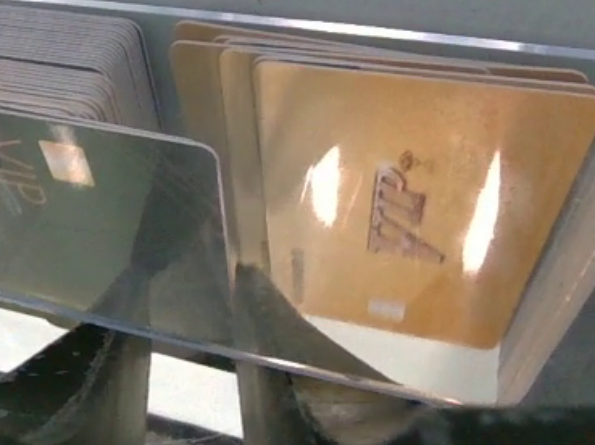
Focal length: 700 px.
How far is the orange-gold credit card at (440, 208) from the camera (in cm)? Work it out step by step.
True size ≈ 5.4 cm
Endpoints: (262, 193), (556, 219)
Apparent size = √((556 - 262)² + (219 - 193)²) = 295 px
Distance = focal length × true size / apparent size = 700 × 5.4 / 295 = 12.8 cm
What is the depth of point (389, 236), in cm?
14.0
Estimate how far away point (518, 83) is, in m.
0.10
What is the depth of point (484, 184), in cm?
12.0
